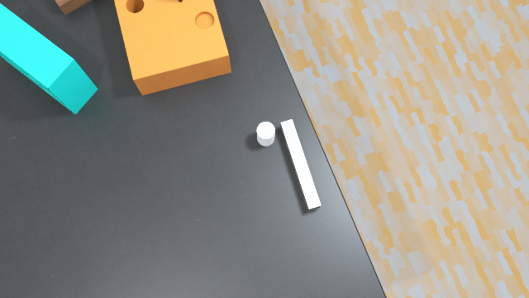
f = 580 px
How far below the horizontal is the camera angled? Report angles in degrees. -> 76 deg
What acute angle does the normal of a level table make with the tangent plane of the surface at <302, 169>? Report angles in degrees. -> 89 deg
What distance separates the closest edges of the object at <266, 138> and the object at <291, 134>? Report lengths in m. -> 0.01 m
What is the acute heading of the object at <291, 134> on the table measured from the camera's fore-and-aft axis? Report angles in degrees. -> 17 deg
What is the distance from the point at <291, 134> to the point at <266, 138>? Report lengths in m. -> 0.04 m
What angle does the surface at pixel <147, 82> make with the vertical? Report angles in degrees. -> 0 deg
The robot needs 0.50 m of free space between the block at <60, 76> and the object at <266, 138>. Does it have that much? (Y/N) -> N
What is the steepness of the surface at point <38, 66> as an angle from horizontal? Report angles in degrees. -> 0 deg
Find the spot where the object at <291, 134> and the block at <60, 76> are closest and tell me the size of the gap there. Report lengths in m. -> 0.25 m
